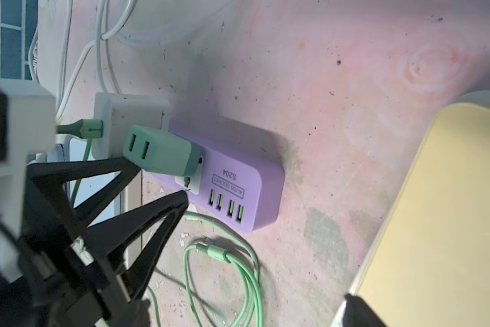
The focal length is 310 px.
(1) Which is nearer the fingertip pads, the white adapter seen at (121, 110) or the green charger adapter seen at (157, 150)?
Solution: green charger adapter
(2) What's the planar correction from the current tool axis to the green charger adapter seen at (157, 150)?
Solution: left by 0.064 m, down by 0.026 m
